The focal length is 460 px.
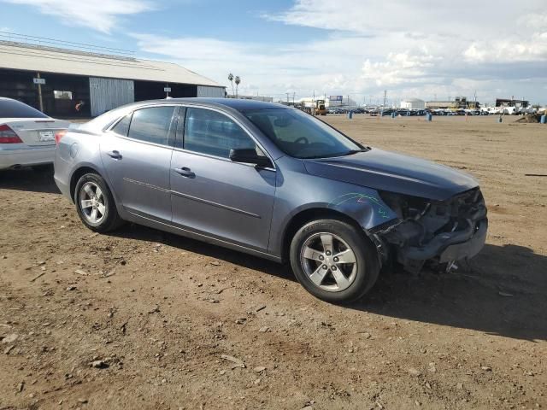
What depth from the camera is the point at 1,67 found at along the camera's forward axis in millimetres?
36344

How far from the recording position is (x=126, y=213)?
5172mm

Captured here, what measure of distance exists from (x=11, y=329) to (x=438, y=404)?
9.74 ft

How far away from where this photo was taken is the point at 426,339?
11.2 ft

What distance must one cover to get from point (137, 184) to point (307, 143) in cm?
190

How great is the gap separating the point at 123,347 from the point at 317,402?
140cm

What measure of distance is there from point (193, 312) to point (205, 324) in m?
0.23

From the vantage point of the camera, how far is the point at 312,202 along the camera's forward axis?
383 centimetres

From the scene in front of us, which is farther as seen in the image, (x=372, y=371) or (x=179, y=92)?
(x=179, y=92)

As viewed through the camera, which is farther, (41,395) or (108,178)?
(108,178)

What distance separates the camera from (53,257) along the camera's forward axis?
189 inches

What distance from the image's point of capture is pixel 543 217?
6.66 m

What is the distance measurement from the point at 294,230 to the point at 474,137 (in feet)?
67.6

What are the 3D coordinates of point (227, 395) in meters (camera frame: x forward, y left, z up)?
(2.70, 0.27, -1.13)

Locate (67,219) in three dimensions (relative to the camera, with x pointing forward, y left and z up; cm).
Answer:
(621, 280, -19)

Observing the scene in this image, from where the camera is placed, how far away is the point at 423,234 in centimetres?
369

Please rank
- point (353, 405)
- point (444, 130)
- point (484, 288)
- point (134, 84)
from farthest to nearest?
point (134, 84), point (444, 130), point (484, 288), point (353, 405)

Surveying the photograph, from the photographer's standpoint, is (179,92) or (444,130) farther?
(179,92)

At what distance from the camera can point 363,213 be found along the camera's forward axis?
364cm

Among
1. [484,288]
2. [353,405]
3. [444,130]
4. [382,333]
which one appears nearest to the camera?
[353,405]

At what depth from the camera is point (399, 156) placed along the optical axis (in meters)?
4.75

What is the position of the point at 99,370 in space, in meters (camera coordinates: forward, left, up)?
(2.90, 1.10, -1.05)

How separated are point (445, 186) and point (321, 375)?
1.86 meters
